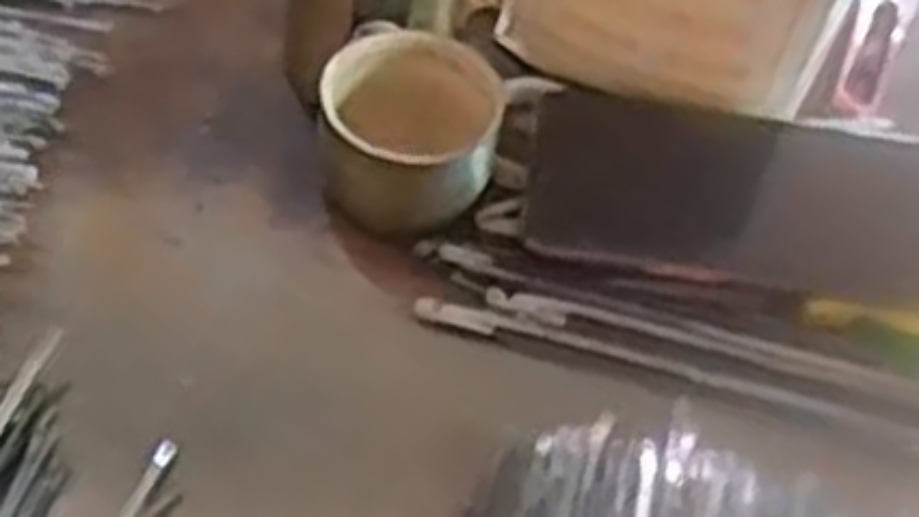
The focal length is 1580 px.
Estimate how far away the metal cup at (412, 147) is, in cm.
56.1
